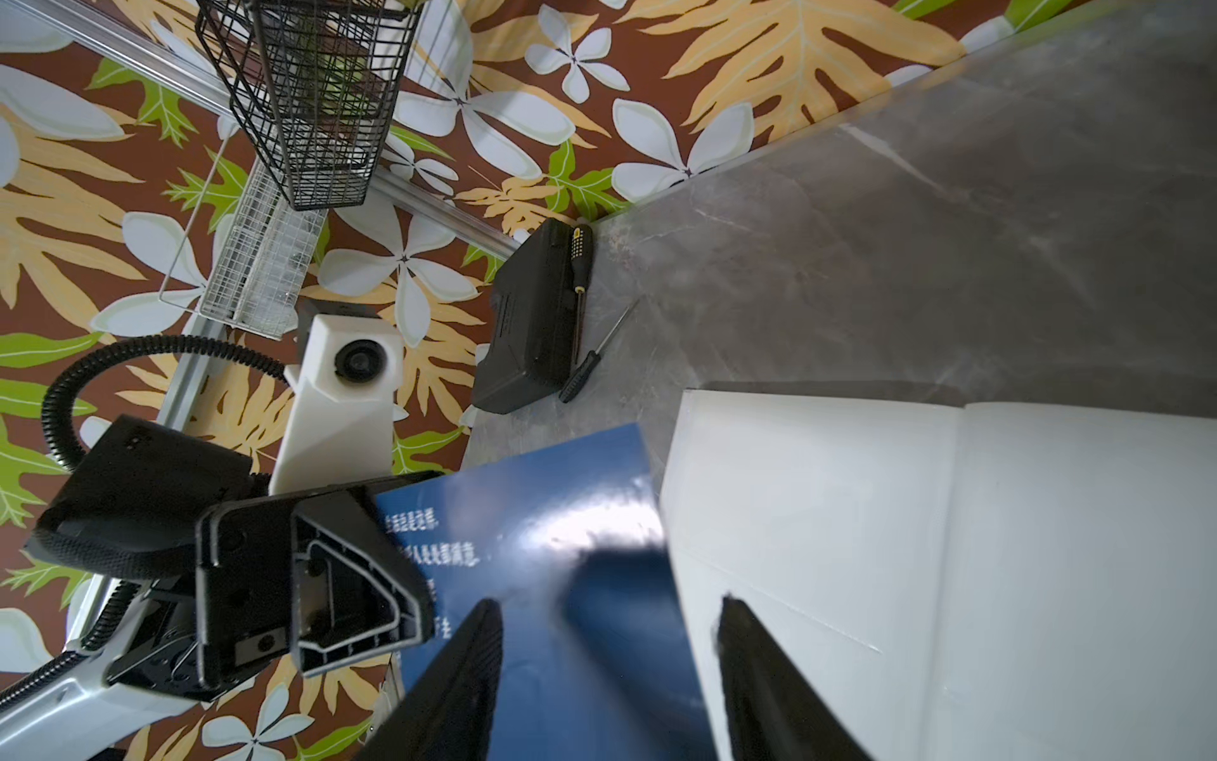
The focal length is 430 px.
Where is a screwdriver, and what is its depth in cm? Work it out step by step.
Location: (589, 363)
Edges: (562, 401), (637, 299)
Size in the image = sqrt((637 - 562)^2 + (401 - 299)^2) = 127 px
Actual size: about 14.8 cm
Distance = focal length * actual size / size in the image = 430 * 14.8 / 127 = 50.1 cm
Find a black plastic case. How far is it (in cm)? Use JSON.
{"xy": [526, 366], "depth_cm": 52.1}
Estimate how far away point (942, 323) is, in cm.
23.6
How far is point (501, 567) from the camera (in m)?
0.117
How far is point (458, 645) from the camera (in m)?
0.077
